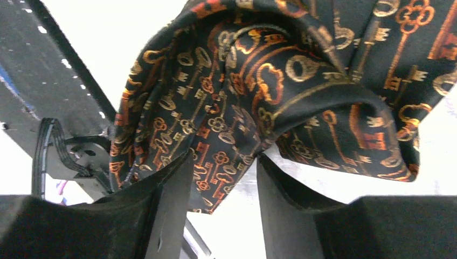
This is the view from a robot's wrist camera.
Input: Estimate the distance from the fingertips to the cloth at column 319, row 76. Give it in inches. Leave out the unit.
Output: 3.5
